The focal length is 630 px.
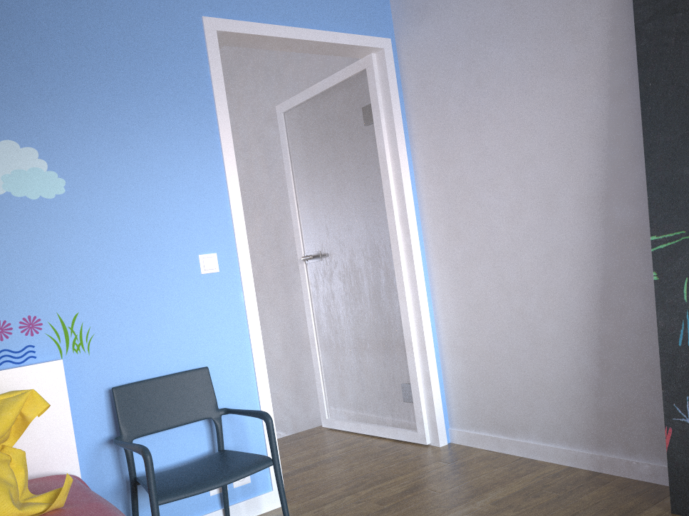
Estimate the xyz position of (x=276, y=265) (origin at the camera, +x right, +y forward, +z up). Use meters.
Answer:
(-0.50, 4.64, -0.05)

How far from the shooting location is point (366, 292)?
3552 millimetres

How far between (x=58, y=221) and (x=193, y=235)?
1.70 ft

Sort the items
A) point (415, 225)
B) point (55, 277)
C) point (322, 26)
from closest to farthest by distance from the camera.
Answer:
1. point (55, 277)
2. point (322, 26)
3. point (415, 225)

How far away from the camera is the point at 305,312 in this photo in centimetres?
437

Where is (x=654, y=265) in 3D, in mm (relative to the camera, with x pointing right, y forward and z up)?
(1060, 2171, -28)

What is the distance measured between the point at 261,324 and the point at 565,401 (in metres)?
2.77

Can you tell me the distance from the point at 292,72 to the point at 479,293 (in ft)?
6.72

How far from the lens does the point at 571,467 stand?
2677 millimetres

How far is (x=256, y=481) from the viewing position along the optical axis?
8.67ft

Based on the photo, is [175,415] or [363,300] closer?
[175,415]

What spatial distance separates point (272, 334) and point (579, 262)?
9.01ft

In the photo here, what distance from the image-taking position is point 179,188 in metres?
2.59

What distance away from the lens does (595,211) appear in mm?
2496

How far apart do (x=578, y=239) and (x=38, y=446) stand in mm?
2166

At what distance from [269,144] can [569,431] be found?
2834 mm

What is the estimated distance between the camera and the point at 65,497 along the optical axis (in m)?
1.64

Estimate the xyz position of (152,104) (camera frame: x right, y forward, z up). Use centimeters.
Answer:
(-77, 257, 61)

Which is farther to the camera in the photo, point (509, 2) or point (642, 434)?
point (509, 2)

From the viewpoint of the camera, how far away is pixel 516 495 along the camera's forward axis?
2.45 m

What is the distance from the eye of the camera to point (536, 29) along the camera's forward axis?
2645mm

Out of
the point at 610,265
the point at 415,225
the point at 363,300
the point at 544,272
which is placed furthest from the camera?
the point at 363,300
